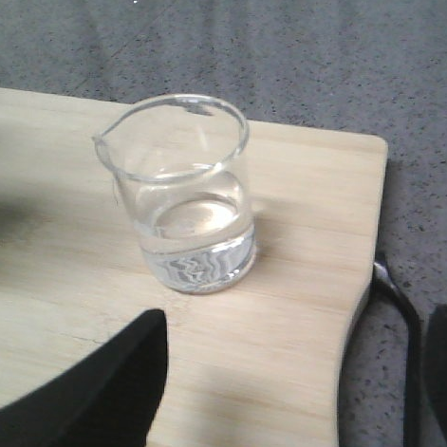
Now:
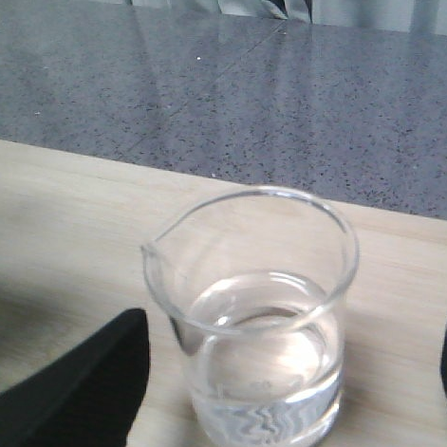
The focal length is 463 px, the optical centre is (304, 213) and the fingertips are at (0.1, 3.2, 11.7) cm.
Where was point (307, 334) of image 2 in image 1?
[225, 204]
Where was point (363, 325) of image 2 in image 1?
[276, 208]
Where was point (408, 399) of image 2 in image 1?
[305, 250]
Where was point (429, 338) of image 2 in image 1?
[325, 213]
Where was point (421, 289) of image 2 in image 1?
[323, 182]
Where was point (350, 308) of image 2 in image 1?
[267, 198]
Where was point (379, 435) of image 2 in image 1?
[282, 272]
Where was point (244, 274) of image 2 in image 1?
[174, 167]
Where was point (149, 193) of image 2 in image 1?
[97, 120]
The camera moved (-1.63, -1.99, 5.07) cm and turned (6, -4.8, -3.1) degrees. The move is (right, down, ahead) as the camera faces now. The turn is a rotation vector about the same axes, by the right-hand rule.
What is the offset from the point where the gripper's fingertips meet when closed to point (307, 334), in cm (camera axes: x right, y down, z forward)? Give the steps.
In image 1: (225, 204)
Lens distortion: small
Corrected for the turn = (225, 204) rotated by (-6, 4.8, 3.1) degrees = (264, 249)
Shift in y = 249 − 334 = -85 px
Pixels from centre = 249 − 213 = 36 px
Depth = (focal length × move down − pixels from centre × move ahead) / shift = (463 × (-1.99) − 36 × 5.07) / (-85) = (-921.37 − 182.52) / (-85) = -1103.89 / (-85) = 13.0 cm
Right of the camera = (x − centre x) × depth / focal length = (307 − 304) × 13.0 / 463 = 0.1 cm
Down from the camera = (y − centre y) × depth / focal length = (334 − 213) × 13.0 / 463 = 3.4 cm
From the fingertips = (right, down, depth) − fingertips = (0.1, 3.4, 13.0) − (0.1, 3.2, 11.7) = (0.0, 0.2, 1.3) cm
If I closed now, would that point be between the fingertips? maybe
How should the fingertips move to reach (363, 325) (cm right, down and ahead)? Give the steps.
In image 1: (276, 208)
Lens distortion: small
Corrected for the turn = (276, 208) rotated by (-6, 4.8, 3.1) degrees = (314, 256)
Shift in y = 256 − 325 = -69 px
Pixels from centre = 256 − 213 = 43 px
Depth = (focal length × move down − pixels from centre × move ahead) / shift = (463 × (-1.99) − 43 × 5.07) / (-69) = (-921.37 − 218.01) / (-69) = -1139.38 / (-69) = 16.5 cm
Right of the camera = (x − centre x) × depth / focal length = (363 − 304) × 16.5 / 463 = 2.1 cm
Down from the camera = (y − centre y) × depth / focal length = (325 − 213) × 16.5 / 463 = 4.0 cm
From the fingertips = (right, down, depth) − fingertips = (2.1, 4.0, 16.5) − (0.1, 3.2, 11.7) = (2.0, 0.8, 4.8) cm
If I closed now, would that point be between the fingertips? no
